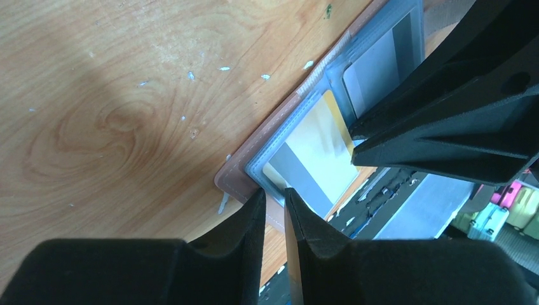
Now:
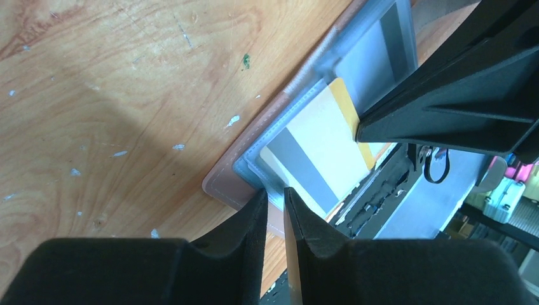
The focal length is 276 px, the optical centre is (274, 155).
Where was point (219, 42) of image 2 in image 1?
out of view
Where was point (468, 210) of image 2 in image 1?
[453, 232]
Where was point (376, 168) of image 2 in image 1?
hidden
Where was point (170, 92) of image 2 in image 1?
[271, 22]
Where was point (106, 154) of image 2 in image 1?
[215, 65]
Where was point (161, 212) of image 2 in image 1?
[239, 138]
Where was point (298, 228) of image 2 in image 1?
on the gripper
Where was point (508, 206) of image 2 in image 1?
[491, 231]
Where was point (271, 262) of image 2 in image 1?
hidden
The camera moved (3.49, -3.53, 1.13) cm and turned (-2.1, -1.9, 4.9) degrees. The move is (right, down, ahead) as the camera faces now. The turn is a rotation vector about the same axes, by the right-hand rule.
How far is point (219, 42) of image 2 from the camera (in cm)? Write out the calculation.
In image 1: out of view, so can't triangulate
Depth by eye: about 10.2 cm
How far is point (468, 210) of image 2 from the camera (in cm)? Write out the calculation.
In image 1: (453, 232)
Lens distortion: small
Without the rotation = (453, 232) rotated by (2.1, 1.9, -4.9) degrees = (470, 207)
Parallax in y = 207 - 210 = -3 px, too small to triangulate
Depth by eye: about 354.8 cm
